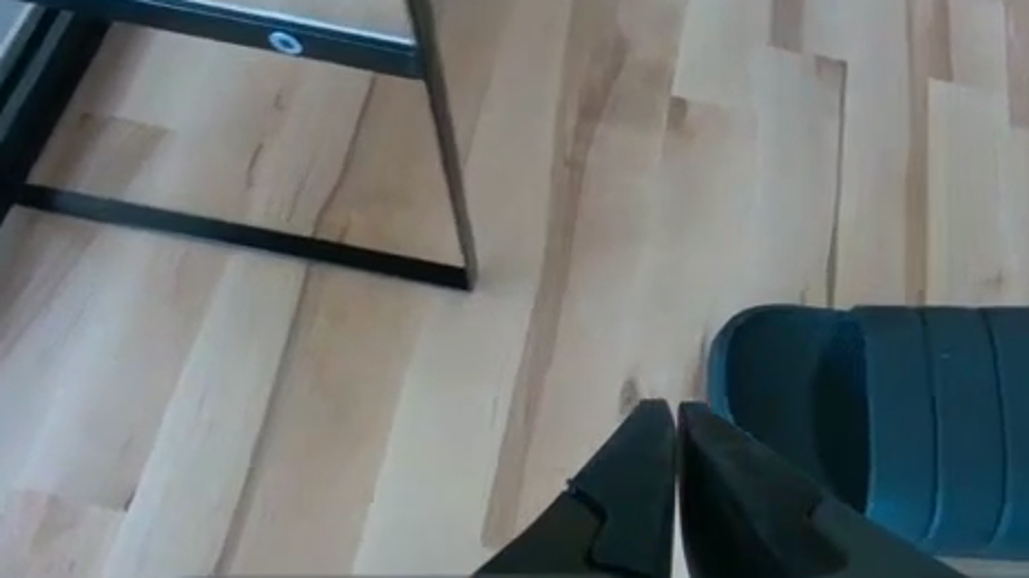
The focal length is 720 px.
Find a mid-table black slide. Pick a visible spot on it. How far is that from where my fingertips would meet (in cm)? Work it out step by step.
Where the fingertips would meet: pixel (677, 432), depth ≈ 11.0 cm
Mid-table black slide: pixel (1014, 450), depth ≈ 24.1 cm
Forward = object depth - fingertip depth = 24.1 - 11.0 = 13.1 cm
Right of the fingertips ≈ 12.7 cm
Down from the fingertips ≈ 3.0 cm
Distance = √(forward² + right² + down²) = √(13.1² + 12.7² + 3.0²) = 18.5 cm
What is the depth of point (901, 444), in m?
0.247
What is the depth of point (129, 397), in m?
0.276
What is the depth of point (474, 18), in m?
0.360
